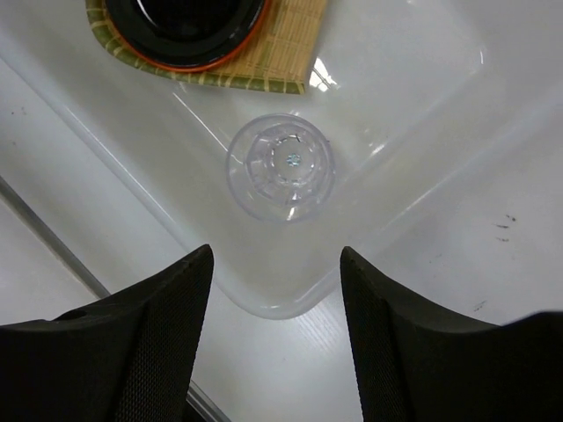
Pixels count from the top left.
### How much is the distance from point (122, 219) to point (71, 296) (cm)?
around 12.6 cm

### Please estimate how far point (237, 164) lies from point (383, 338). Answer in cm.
around 29.4 cm

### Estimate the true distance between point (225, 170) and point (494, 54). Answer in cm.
around 26.8 cm

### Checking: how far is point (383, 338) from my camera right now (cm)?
around 8.1 cm

